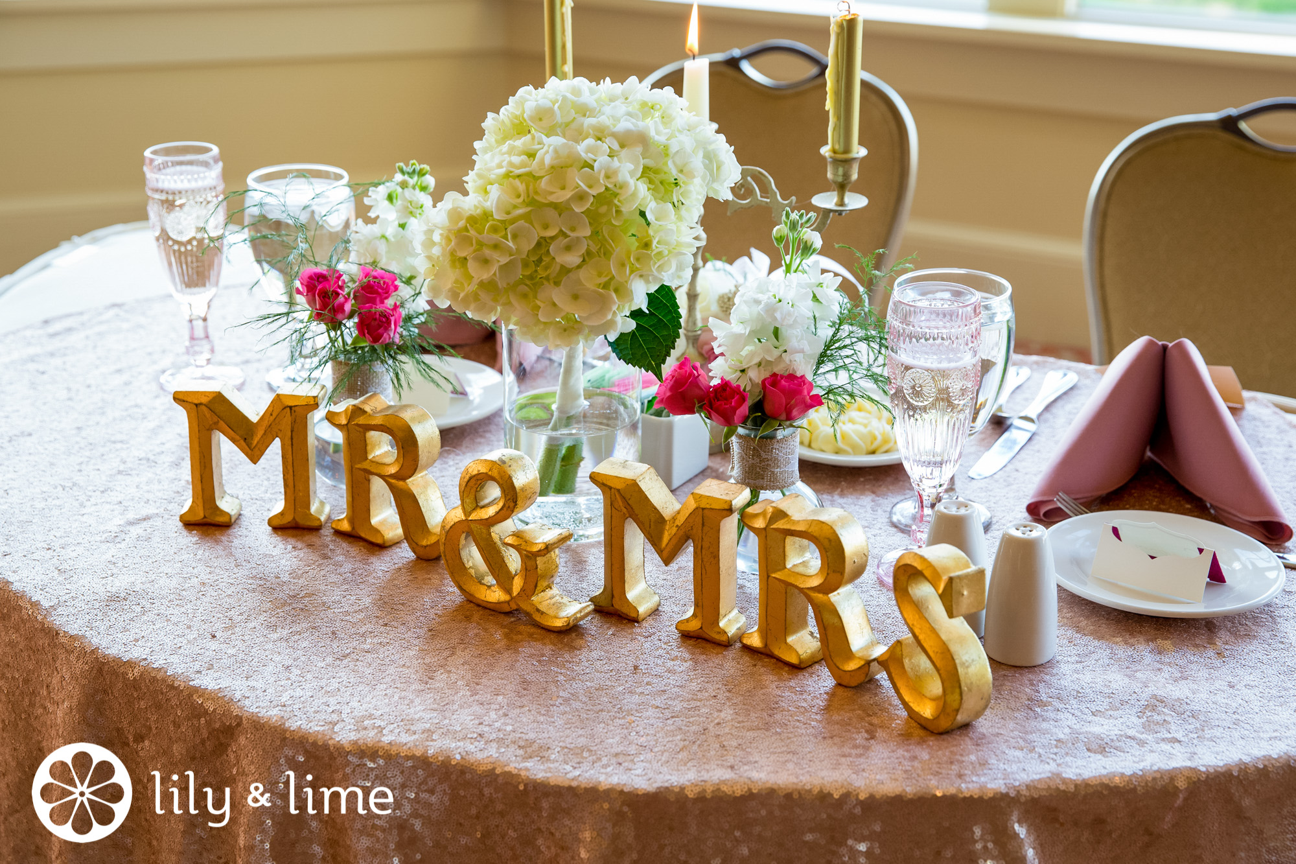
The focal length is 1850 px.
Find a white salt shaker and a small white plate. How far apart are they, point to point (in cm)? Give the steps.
White salt shaker: pixel (1022, 598), depth ≈ 119.0 cm
Small white plate: pixel (1217, 601), depth ≈ 124.9 cm
Gap across the image ≈ 14.4 cm
Depth gap = 124.9 - 119.0 = 5.9 cm
Distance = √(gap across the image² + depth gap²) = √(14.4² + 5.9²) = 15.6 cm
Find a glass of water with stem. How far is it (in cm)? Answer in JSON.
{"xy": [932, 388], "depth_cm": 125.5}
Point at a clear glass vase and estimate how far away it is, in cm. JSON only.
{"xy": [569, 426], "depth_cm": 133.2}
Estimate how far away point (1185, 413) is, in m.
1.397
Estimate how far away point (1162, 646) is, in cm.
122.0
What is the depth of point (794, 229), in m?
1.258
